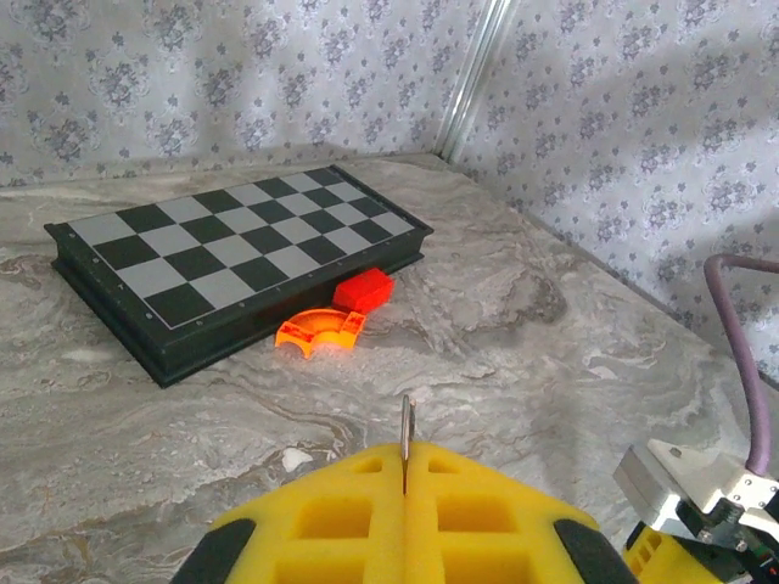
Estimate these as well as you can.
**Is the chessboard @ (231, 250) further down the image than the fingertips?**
No

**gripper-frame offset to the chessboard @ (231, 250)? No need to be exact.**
Left: 0.16 m; down: 0.09 m; forward: 0.35 m

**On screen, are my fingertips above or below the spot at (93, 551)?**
Above

